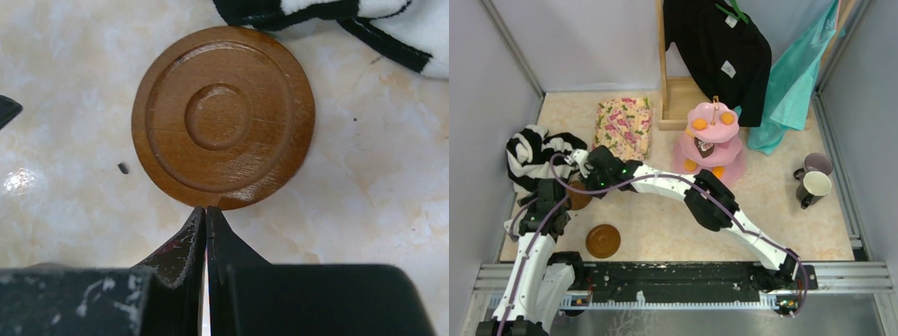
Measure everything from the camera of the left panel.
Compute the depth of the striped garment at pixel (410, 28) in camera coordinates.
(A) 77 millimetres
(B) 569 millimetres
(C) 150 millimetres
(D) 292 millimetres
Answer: C
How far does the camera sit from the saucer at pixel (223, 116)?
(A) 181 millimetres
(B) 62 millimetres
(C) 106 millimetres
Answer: A
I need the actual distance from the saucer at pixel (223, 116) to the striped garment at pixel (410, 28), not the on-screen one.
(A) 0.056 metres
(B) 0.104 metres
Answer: B
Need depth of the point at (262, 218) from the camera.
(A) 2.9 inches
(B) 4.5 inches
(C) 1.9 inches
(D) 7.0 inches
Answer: D
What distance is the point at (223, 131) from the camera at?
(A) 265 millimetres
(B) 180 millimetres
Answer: B
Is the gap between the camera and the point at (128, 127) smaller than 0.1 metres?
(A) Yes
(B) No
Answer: B
